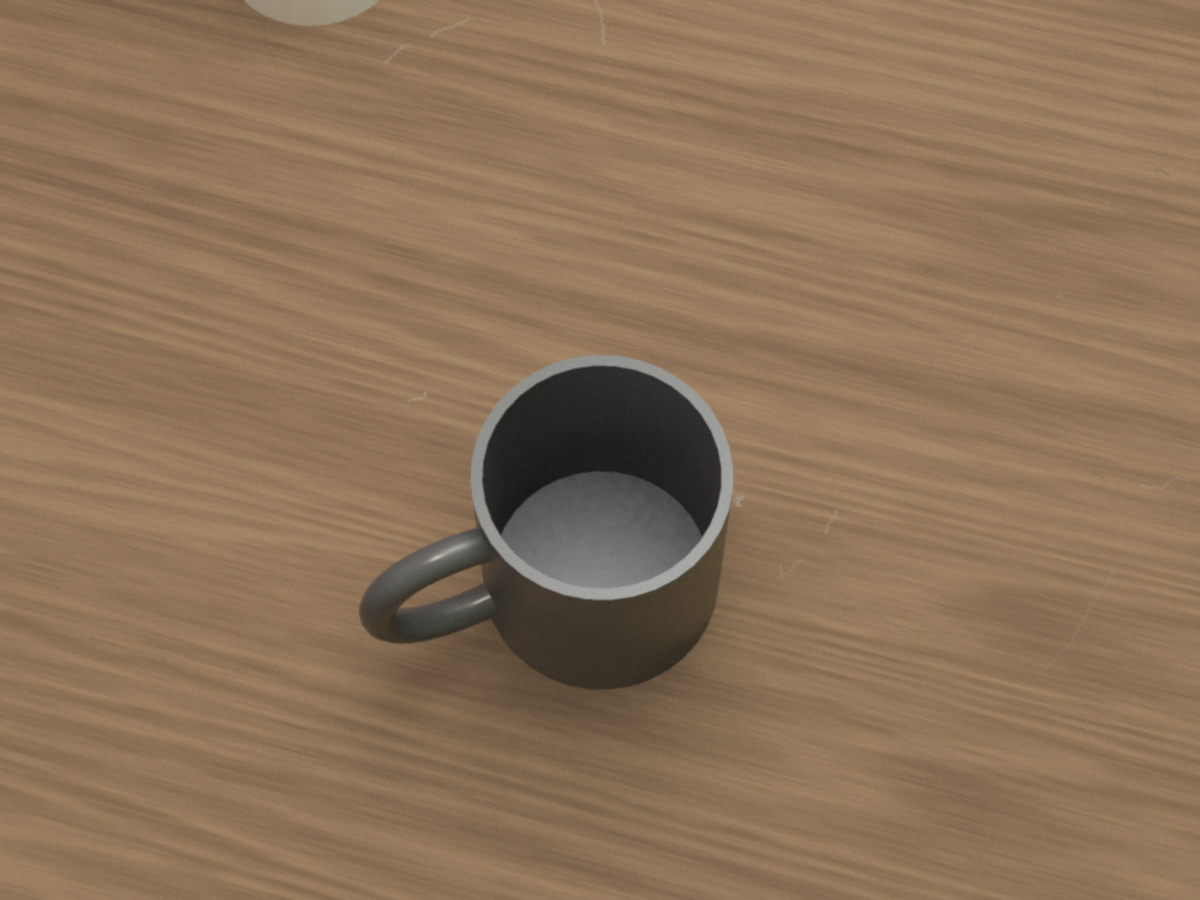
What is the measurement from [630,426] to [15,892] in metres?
0.214

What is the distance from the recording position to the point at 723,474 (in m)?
0.643

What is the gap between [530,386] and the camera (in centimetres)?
65.2

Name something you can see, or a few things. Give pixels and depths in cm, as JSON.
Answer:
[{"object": "mug", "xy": [582, 516], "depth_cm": 72.1}]

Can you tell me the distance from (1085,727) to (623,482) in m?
0.150

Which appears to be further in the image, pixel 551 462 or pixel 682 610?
pixel 551 462

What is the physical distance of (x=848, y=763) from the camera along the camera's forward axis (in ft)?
2.287

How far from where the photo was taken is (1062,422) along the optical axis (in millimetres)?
736

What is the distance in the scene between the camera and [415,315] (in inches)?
29.50

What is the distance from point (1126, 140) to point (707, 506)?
0.193m

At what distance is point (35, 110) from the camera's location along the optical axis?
0.776m

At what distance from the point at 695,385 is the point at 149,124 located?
0.192 m

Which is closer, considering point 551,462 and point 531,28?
point 551,462

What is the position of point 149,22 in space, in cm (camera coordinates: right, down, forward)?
(-14.4, -13.6, 78.8)

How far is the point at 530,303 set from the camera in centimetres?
75.1

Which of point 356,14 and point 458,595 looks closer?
point 458,595

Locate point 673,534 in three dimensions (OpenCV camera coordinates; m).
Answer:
(0.021, 0.025, 0.719)

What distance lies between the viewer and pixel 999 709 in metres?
0.703
